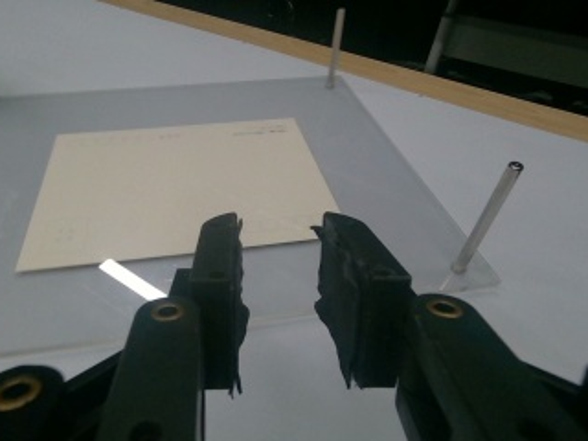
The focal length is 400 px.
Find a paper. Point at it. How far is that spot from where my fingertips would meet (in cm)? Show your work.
Where the fingertips would meet: pixel (276, 251), depth ≈ 11.2 cm
Paper: pixel (138, 184), depth ≈ 26.0 cm
Forward = object depth − fingertip depth = 26.0 − 11.2 = 14.8 cm
Right of the fingertips ≈ -7.8 cm
Down from the fingertips ≈ -3.2 cm
Distance = √(forward² + right² + down²) = √(14.8² + (-7.8)² + (-3.2)²) = 17.0 cm
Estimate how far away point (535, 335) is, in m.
0.189
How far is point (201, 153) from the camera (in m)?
0.288
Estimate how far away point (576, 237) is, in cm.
23.8
